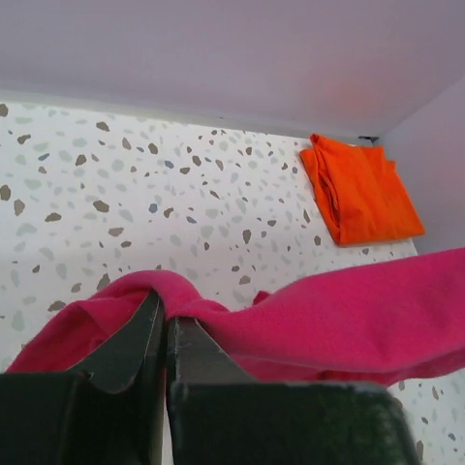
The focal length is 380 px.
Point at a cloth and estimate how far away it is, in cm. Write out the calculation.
Position in the image: (361, 198)
Edges: (337, 141), (381, 241)
Span in pixels = sqrt((381 - 337)**2 + (241 - 141)**2) = 109 px
Physical span ~ 19.8 cm
Distance from the camera = focal length * physical span / span in pixels = 380 * 19.8 / 109 = 69.0 cm
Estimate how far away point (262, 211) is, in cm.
59.9
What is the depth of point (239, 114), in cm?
66.5
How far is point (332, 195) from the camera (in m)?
0.65
